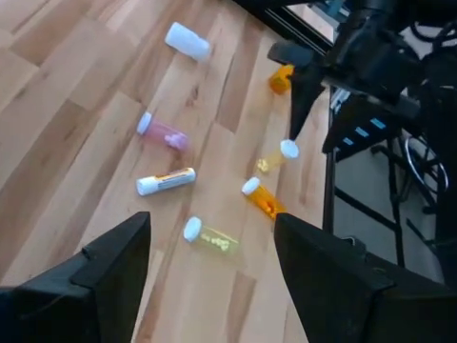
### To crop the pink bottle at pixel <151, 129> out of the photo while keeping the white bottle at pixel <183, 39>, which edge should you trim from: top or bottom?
bottom

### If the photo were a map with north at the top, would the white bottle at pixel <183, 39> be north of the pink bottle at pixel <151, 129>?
yes

